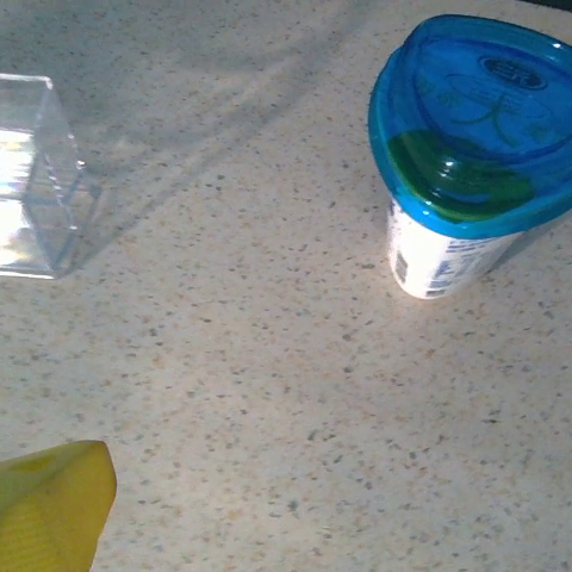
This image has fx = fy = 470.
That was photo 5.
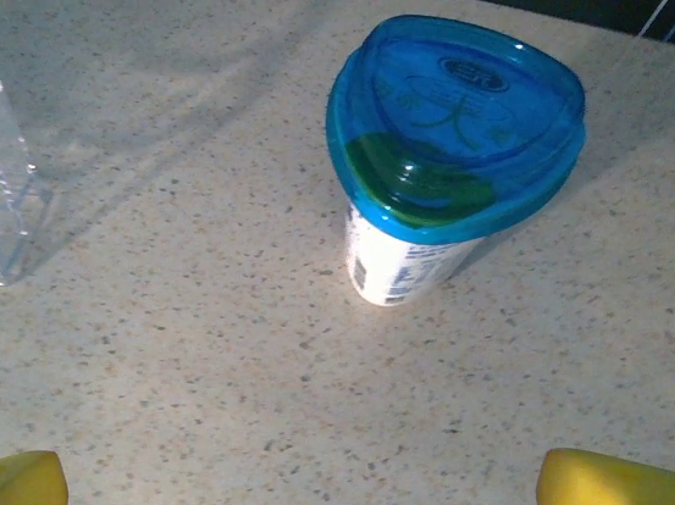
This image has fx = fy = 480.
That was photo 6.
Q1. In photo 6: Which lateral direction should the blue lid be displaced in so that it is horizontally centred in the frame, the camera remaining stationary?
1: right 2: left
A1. 2

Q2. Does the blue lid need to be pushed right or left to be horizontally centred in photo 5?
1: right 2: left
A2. 2

